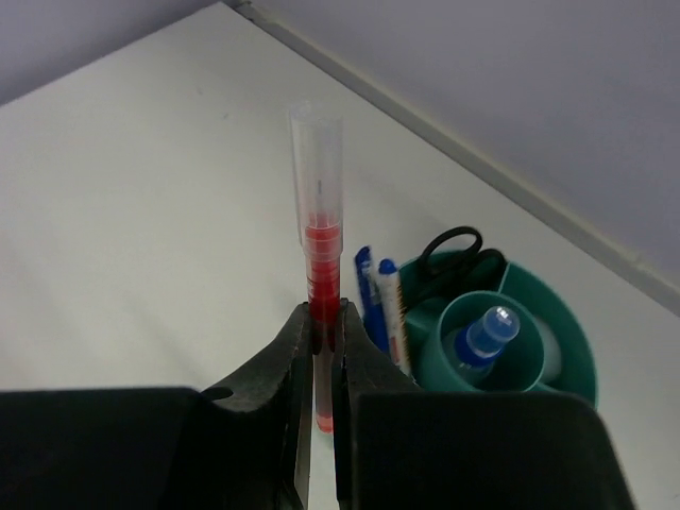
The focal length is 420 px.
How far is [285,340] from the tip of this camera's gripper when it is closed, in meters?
0.042

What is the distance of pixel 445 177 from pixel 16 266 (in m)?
0.420

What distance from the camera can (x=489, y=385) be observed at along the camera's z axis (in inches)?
9.64

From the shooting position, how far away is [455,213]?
42.7 centimetres

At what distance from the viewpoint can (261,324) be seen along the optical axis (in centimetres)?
35.7

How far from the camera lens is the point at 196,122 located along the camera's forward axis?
1.544 feet

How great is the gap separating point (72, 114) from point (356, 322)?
49.5cm

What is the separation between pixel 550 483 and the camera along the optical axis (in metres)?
0.030

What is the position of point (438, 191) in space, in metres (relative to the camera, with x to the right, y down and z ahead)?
(0.101, -0.069, 0.439)

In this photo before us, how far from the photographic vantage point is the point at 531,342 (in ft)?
0.800

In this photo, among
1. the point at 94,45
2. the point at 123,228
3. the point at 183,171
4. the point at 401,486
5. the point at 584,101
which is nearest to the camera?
the point at 401,486

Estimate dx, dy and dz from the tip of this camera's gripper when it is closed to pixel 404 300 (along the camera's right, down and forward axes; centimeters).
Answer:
(4.8, 1.0, 13.9)

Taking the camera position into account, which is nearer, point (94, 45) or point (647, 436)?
point (647, 436)

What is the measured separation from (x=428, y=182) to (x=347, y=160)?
3.52 inches

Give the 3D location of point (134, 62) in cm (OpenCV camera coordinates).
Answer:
(-25.8, -24.3, 51.6)

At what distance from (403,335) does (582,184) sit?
278mm

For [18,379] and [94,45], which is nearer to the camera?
[18,379]

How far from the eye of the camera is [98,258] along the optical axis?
380 mm

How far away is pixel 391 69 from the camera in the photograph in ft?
1.605

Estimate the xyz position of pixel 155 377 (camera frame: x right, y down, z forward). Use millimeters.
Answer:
(-148, 95, 331)

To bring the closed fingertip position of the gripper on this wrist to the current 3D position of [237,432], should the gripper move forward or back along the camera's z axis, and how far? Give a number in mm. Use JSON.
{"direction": "back", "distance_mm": 107}

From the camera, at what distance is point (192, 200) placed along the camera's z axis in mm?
417

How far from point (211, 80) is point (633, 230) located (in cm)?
49.1

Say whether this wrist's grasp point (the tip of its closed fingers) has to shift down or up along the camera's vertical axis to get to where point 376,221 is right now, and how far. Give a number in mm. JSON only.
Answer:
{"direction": "up", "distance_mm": 55}

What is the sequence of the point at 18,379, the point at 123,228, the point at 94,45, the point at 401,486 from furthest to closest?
the point at 94,45 > the point at 123,228 > the point at 18,379 > the point at 401,486

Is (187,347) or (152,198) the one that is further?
(152,198)

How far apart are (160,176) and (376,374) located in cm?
41.0
